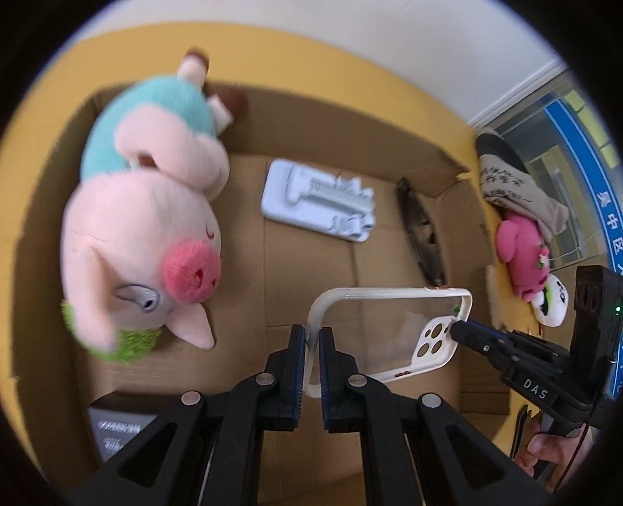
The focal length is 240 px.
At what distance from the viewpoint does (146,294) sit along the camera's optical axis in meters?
0.09

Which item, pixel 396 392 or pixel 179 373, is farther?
pixel 396 392

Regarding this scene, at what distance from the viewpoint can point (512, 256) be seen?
40.8 centimetres

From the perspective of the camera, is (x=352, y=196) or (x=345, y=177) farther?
(x=345, y=177)

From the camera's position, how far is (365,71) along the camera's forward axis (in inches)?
16.48

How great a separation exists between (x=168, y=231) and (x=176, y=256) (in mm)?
12

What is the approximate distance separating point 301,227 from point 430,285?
17.9 cm

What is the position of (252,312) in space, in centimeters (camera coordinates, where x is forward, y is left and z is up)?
(18.6, 4.7, -3.5)

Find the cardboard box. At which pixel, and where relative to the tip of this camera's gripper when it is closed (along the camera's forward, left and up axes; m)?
[319, 116], offset (0.065, -0.008, 0.178)

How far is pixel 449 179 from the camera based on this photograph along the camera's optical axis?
0.953ft

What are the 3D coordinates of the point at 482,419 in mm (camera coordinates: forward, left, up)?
(207, -224, -199)

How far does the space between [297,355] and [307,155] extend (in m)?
0.22

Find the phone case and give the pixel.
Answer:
[393,331]

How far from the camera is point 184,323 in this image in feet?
0.48

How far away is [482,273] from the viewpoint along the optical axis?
25.5 cm

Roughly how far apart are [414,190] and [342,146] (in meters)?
0.14

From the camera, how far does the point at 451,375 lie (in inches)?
10.29

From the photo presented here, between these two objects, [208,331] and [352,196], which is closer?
[208,331]

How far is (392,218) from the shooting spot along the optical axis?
28.0 cm
